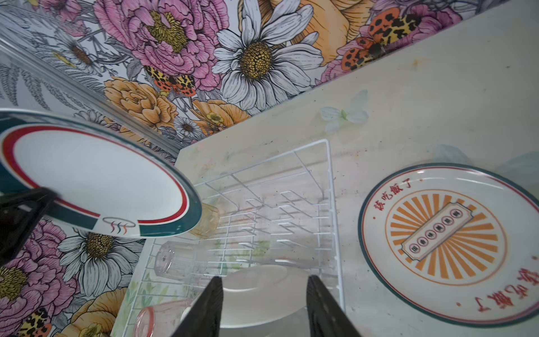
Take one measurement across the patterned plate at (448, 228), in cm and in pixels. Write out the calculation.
Real span ≈ 17.8 cm
Edges: (448, 164), (448, 321)
Span in the image = 321 − 164 = 157 px
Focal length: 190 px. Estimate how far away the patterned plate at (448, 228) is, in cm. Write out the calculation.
Distance = focal length × real span ÷ span in the image = 190 × 17.8 ÷ 157 = 21.5 cm
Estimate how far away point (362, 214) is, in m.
0.293
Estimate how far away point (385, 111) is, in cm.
35.5
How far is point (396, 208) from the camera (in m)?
0.280
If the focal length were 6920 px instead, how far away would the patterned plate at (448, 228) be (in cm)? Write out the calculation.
Distance = focal length × real span ÷ span in the image = 6920 × 17.8 ÷ 157 = 784.6 cm
